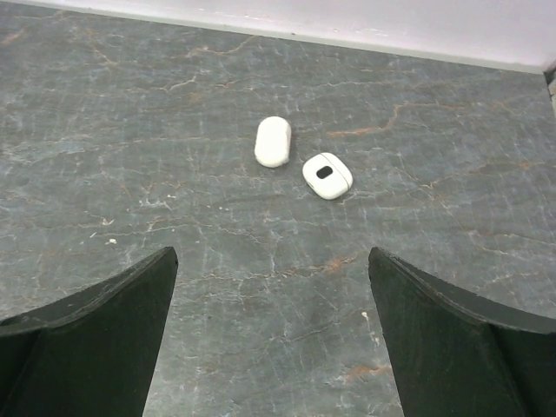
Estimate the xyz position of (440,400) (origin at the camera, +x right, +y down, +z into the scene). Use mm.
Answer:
(42, 49, 86)

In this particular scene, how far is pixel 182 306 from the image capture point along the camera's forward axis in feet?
1.067

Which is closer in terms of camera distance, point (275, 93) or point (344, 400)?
point (344, 400)

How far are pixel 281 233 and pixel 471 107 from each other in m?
0.313

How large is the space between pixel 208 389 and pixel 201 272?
106mm

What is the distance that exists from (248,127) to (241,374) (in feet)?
0.916

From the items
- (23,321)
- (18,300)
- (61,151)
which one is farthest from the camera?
(61,151)

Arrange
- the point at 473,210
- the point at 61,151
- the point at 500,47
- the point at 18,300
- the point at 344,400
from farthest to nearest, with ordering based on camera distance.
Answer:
the point at 500,47 > the point at 61,151 > the point at 473,210 > the point at 18,300 > the point at 344,400

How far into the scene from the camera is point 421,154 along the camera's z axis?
0.411m

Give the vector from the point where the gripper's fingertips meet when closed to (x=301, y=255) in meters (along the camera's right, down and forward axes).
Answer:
(0.027, 0.027, 0.201)

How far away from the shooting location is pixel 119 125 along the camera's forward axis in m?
0.423

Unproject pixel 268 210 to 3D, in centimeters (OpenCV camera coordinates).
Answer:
(-0.8, 0.2, 37.3)

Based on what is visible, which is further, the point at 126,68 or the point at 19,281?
the point at 126,68

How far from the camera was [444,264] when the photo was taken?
1.144 feet

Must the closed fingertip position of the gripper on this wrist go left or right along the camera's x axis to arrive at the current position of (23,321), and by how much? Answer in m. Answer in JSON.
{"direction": "left", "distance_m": 0.054}

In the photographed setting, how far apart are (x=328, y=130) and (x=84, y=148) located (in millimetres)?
298

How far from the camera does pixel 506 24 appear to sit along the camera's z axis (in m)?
0.461

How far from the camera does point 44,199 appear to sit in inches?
14.74

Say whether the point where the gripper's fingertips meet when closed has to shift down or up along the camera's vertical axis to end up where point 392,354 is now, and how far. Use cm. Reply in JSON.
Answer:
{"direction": "down", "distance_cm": 3.1}

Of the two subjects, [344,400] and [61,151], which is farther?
[61,151]

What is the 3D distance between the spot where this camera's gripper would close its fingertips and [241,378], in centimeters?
19.9

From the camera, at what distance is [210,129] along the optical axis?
423 millimetres

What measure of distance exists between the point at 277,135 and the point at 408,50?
26.8cm

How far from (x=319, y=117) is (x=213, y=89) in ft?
0.481

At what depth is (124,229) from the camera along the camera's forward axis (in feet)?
1.180

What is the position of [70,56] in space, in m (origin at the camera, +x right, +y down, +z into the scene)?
(-0.293, -0.218, 0.478)

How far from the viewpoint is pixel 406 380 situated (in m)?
0.109
